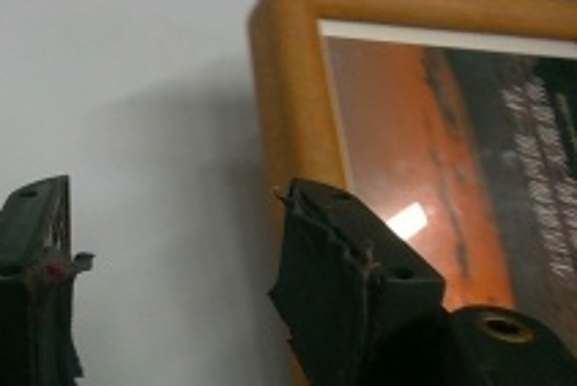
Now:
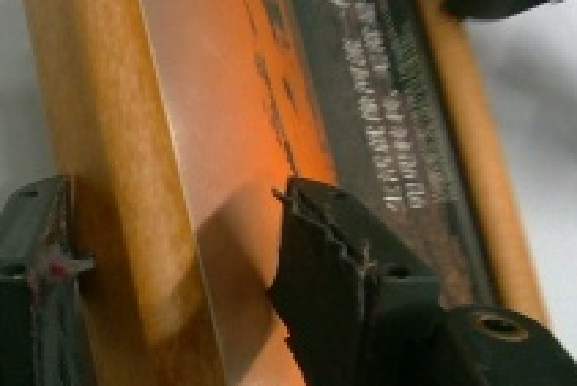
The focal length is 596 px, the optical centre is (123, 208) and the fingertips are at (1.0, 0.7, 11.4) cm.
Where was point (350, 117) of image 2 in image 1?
[519, 196]
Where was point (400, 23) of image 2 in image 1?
out of view
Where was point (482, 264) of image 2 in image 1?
out of view
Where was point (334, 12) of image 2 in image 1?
[509, 114]
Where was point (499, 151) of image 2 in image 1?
out of view
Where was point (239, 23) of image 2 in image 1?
[416, 124]
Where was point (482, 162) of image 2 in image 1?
out of view
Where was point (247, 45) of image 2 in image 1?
[422, 140]
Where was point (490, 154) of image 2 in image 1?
out of view
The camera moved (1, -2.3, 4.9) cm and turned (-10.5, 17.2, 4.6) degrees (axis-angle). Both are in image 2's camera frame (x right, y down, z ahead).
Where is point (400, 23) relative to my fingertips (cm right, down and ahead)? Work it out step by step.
Match in image 1: out of view, so can't triangulate
Depth ≈ 14.4 cm
Right of the camera = (x − centre x) × depth ÷ focal length = (400 − 123) × 14.4 ÷ 596 = 6.7 cm
Down from the camera = (y − centre y) × depth ÷ focal length = (23 − 208) × 14.4 ÷ 596 = -4.5 cm
From the fingertips = (right, down, depth) − fingertips = (6.7, -4.5, 14.4) − (1.0, 0.7, 11.4) = (5.7, -5.2, 3.0) cm
Between the fingers? no
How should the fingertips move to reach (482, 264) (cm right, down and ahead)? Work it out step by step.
Match in image 1: out of view, so can't triangulate
Depth ≈ 13.8 cm
Right of the camera = (x − centre x) × depth ÷ focal length = (482 − 123) × 13.8 ÷ 596 = 8.3 cm
Down from the camera = (y − centre y) × depth ÷ focal length = (264 − 208) × 13.8 ÷ 596 = 1.3 cm
From the fingertips = (right, down, depth) − fingertips = (8.3, 1.3, 13.8) − (1.0, 0.7, 11.4) = (7.3, 0.6, 2.4) cm
Between the fingers? no
